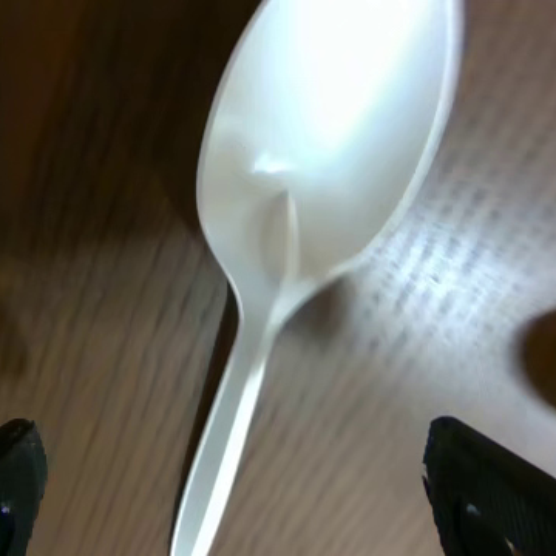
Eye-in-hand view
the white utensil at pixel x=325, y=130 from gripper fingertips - 64 millimeters
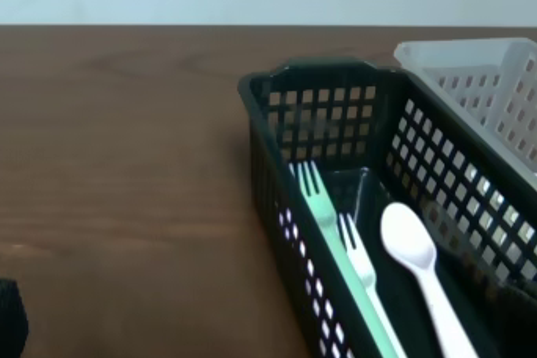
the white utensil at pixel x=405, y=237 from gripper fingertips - 264 millimeters
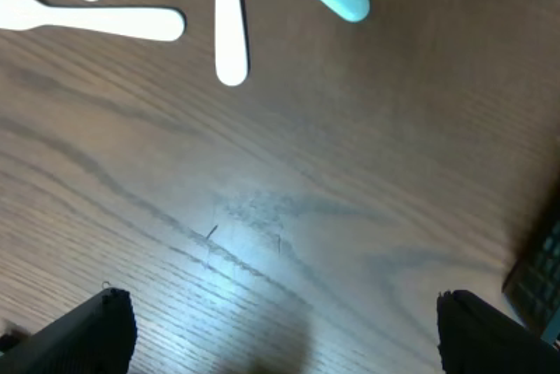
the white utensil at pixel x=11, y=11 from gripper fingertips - 342 millimeters
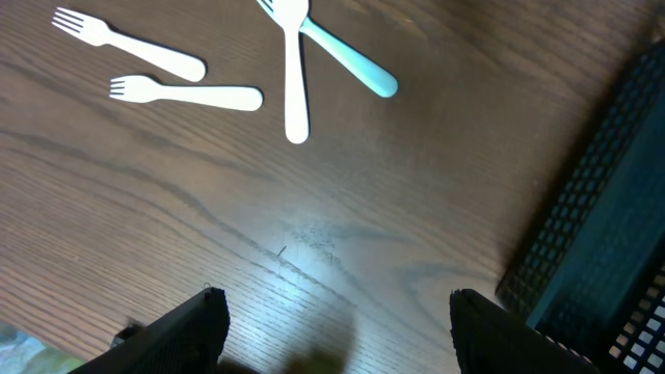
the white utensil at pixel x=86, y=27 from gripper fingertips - 404 millimeters
